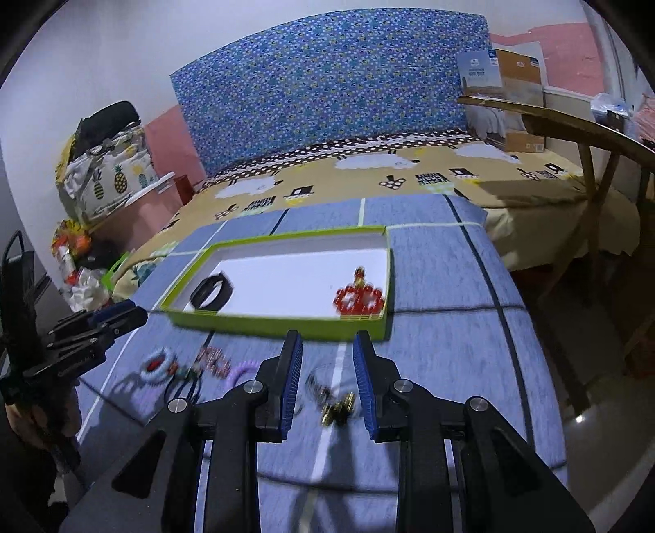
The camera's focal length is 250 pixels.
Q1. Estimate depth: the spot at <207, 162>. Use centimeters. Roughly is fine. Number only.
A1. 141

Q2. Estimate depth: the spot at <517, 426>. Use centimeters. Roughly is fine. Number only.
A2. 12

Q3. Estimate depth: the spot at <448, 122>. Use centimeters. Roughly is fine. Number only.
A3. 115

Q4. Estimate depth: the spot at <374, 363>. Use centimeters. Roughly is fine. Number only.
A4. 9

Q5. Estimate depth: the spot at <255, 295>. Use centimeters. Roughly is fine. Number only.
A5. 31

